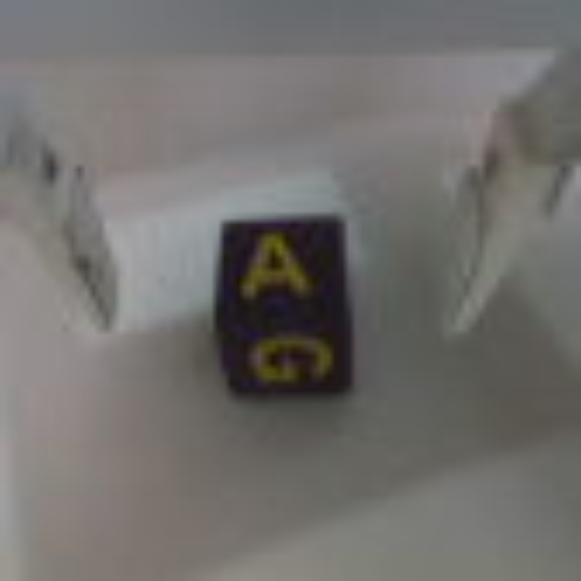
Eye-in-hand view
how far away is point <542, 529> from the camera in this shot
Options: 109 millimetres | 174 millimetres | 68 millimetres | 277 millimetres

174 millimetres

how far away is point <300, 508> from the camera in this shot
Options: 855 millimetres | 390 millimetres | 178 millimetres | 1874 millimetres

178 millimetres

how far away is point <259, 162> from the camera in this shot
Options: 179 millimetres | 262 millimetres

262 millimetres

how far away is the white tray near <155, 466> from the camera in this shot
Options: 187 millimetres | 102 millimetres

187 millimetres

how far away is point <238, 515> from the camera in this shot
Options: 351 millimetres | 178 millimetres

178 millimetres

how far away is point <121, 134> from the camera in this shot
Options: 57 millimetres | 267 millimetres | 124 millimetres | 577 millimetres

267 millimetres

